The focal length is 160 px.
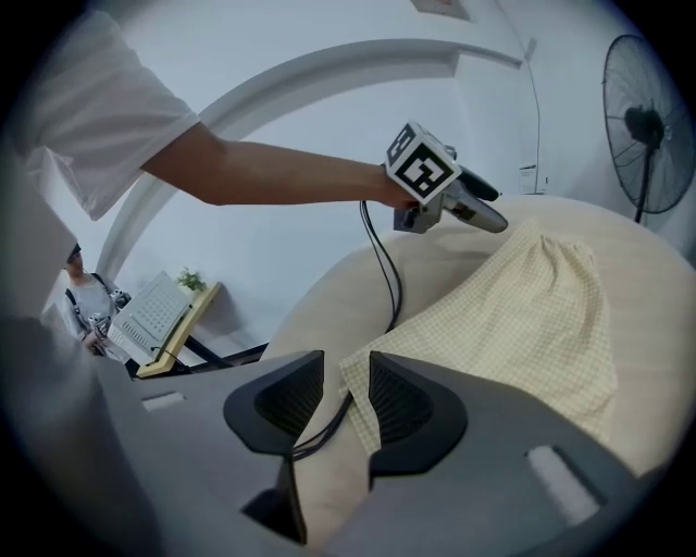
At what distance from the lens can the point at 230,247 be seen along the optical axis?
790mm

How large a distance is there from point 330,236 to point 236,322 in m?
0.964

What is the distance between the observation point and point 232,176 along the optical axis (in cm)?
15.0

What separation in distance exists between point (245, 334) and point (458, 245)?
1.455 metres

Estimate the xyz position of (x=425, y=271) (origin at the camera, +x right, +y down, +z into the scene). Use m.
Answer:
(0.127, -0.003, 0.263)

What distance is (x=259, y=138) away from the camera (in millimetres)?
543

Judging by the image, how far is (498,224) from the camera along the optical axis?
0.624ft

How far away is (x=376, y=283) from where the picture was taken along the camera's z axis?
0.947 ft

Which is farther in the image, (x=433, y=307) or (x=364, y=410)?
(x=433, y=307)

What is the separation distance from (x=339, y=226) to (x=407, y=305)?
26.41 inches

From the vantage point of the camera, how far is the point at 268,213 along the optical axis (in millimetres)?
731

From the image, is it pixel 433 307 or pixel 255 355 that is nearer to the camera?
pixel 433 307

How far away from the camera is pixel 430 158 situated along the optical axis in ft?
0.488

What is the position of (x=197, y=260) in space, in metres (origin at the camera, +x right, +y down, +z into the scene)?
(-0.942, -0.077, 0.795)

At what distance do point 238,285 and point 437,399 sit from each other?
3.730 feet

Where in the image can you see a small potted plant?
[189,282]

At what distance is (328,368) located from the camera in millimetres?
198

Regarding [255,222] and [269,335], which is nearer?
[255,222]
